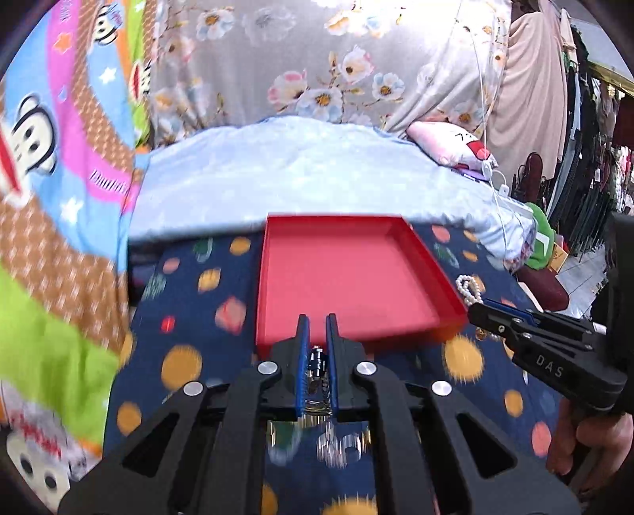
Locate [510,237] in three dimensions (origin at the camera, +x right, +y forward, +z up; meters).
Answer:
(0.572, 0.553, 0.060)

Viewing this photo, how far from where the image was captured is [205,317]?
0.282m

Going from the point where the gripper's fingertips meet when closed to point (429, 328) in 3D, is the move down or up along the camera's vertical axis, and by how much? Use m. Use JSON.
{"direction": "down", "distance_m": 0.041}

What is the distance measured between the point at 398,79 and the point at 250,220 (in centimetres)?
105.8

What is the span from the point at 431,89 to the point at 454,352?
1212 millimetres

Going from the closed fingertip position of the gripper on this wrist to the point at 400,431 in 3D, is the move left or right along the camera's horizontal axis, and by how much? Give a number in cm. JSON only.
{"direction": "right", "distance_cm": 2.0}

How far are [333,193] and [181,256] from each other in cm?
33.1

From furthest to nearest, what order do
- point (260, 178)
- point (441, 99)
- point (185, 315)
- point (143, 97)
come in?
point (441, 99), point (143, 97), point (260, 178), point (185, 315)

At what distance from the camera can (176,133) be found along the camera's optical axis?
90.4 centimetres

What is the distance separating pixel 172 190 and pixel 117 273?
24.2 cm

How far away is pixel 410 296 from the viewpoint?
0.334 meters

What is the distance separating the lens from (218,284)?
0.330m

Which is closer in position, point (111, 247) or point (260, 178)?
point (111, 247)

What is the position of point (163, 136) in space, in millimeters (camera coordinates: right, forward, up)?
(-717, 872, 566)

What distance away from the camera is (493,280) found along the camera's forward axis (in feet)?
1.233

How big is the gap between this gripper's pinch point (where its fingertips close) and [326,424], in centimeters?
14.1

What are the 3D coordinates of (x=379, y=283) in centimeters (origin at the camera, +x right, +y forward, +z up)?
(9.3, 35.3, -3.8)

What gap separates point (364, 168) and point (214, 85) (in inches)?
30.43

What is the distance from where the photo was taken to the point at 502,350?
255mm

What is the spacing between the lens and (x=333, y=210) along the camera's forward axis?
454 millimetres

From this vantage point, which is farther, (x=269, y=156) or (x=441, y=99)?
(x=441, y=99)

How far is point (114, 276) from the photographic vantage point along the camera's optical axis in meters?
0.284

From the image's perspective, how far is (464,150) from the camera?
85.1cm

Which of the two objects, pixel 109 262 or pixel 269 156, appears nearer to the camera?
pixel 109 262

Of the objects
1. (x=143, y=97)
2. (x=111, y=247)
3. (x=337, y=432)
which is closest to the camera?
(x=337, y=432)

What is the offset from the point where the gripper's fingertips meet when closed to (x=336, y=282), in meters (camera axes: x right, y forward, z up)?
(0.028, 0.219, -0.001)

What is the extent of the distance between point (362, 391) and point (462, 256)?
459 mm
